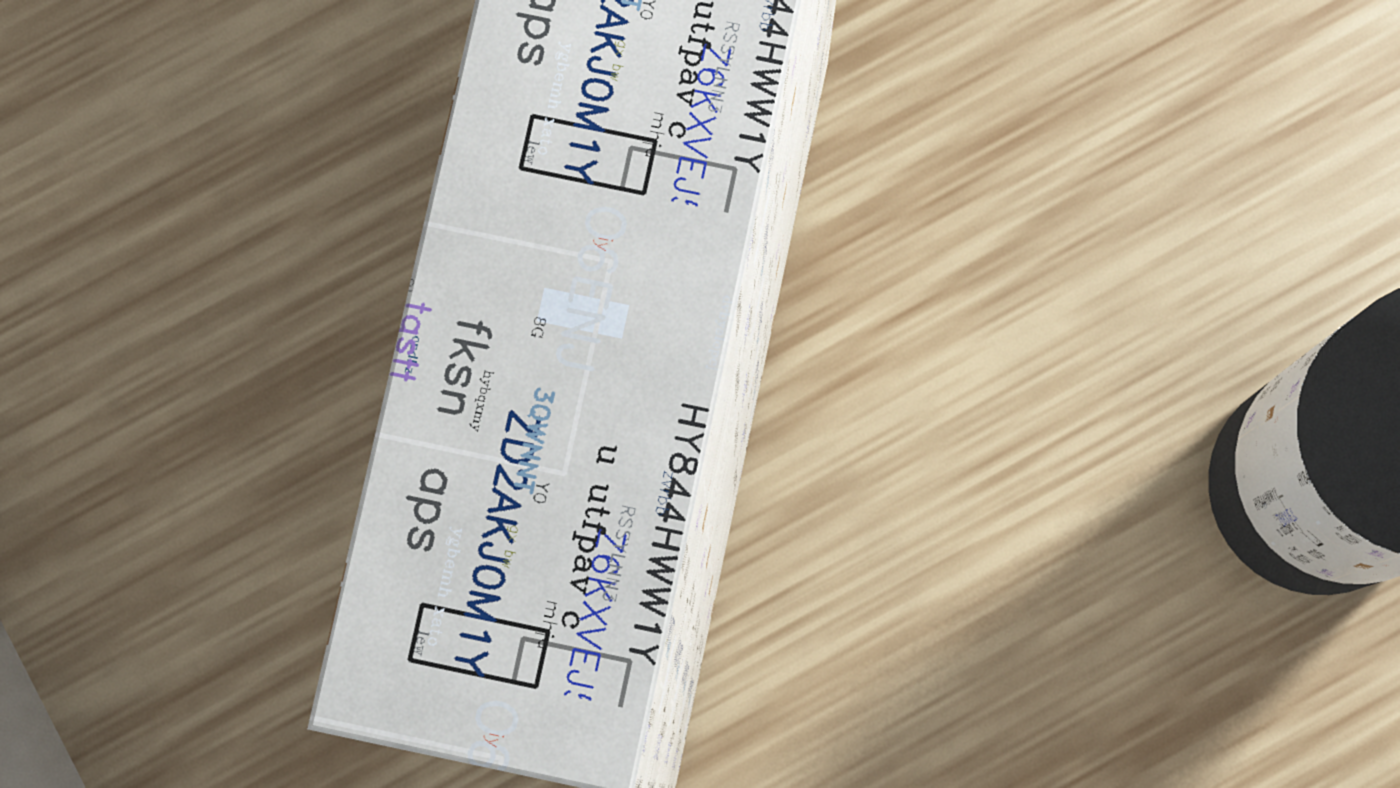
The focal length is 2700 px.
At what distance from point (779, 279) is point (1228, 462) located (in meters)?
0.126

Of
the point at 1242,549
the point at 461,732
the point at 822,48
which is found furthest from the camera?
the point at 1242,549

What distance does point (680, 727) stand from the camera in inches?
24.86

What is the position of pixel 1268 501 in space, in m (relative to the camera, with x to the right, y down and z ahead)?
(0.139, 0.026, 0.658)

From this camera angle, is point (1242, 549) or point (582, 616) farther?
point (1242, 549)

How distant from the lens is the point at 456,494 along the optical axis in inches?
16.44

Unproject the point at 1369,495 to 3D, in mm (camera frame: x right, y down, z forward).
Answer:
(145, 22, 583)

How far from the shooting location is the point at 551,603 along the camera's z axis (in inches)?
16.33

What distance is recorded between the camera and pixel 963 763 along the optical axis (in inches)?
28.24

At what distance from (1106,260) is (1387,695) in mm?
139

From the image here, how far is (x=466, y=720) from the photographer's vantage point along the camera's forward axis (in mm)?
412

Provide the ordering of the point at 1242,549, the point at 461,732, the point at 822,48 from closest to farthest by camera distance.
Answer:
the point at 461,732
the point at 822,48
the point at 1242,549

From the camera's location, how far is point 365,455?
731mm

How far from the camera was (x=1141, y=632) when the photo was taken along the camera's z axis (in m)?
0.722

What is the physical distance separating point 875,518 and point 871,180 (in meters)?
0.093

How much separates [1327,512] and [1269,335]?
0.418 ft

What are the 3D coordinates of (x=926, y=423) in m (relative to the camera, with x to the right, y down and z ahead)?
(0.061, 0.008, 0.731)

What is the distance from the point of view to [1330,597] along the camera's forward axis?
0.723m

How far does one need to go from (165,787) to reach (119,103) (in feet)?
0.618

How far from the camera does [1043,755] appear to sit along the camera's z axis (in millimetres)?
717

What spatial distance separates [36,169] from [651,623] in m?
0.386

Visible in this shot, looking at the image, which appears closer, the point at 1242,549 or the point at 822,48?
the point at 822,48
